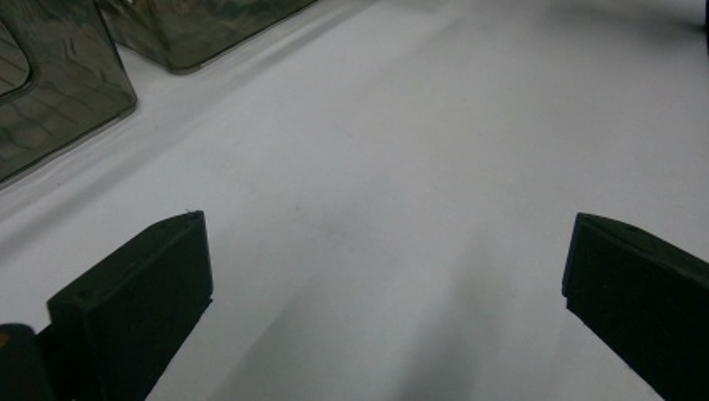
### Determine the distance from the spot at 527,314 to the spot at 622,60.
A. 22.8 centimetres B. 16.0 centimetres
A. 22.8 centimetres

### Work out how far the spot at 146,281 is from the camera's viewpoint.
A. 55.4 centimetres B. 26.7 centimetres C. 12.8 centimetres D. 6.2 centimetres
D. 6.2 centimetres

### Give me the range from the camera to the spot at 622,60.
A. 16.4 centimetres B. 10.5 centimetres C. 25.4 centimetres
C. 25.4 centimetres

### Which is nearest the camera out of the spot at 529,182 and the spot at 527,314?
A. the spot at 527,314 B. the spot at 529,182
A. the spot at 527,314

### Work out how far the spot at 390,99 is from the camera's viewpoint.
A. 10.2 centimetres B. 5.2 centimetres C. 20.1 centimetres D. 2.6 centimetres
C. 20.1 centimetres

